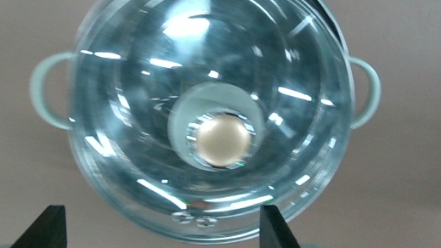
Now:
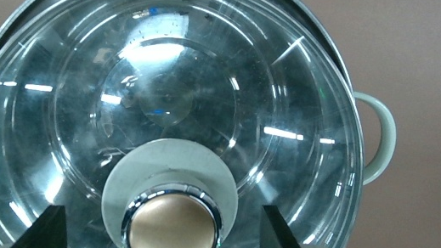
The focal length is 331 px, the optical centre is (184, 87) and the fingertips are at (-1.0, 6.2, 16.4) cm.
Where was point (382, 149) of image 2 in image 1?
[369, 101]
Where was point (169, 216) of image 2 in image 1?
[221, 129]
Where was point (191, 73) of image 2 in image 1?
[224, 42]
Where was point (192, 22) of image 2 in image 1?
[226, 2]
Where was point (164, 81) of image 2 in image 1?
[203, 48]
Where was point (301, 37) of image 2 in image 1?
[311, 15]
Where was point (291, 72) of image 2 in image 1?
[302, 43]
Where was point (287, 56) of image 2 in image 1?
[300, 31]
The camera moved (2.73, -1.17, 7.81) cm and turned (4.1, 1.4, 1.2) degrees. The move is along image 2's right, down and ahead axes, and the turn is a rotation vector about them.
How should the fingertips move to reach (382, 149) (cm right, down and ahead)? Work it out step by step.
In image 1: (369, 101)
Lens distortion: small
With the camera's turn undone = (369, 101) rotated by (-4.1, -1.4, -1.2) degrees = (360, 121)
Disparity in y = 121 - 149 = -28 px
Pixels from centre = 121 - 87 = 34 px
Depth = (focal length × move down - pixels from centre × move ahead) / disparity = (331 × (-1.17) - 34 × 7.81) / (-28) = (-387.27 - 265.54) / (-28) = -652.81 / (-28) = 23.3 cm
Right of the camera ≈ 14.1 cm
Down from the camera ≈ 4.4 cm
From the fingertips = (right, down, depth) - fingertips = (14.1, 4.4, 23.3) - (-1.0, 6.2, 16.4) = (15.1, -1.8, 6.9) cm
Between the fingers? no
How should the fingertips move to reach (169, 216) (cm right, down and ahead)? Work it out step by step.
In image 1: (221, 129)
Lens distortion: small
With the camera's turn undone = (221, 129) rotated by (-4.1, -1.4, -1.2) degrees = (214, 152)
Disparity in y = 152 - 216 = -64 px
Pixels from centre = 152 - 87 = 65 px
Depth = (focal length × move down - pixels from centre × move ahead) / disparity = (331 × (-1.17) - 65 × 7.81) / (-64) = (-387.27 - 507.65) / (-64) = -894.92 / (-64) = 14.0 cm
Right of the camera = (x - centre x) × depth / focal length = (169 - 184) × 14.0 / 331 = -0.6 cm
Down from the camera = (y - centre y) × depth / focal length = (216 - 87) × 14.0 / 331 = 5.5 cm
From the fingertips = (right, down, depth) - fingertips = (-0.6, 5.5, 14.0) - (-1.0, 6.2, 16.4) = (0.4, -0.7, -2.4) cm
Between the fingers? yes
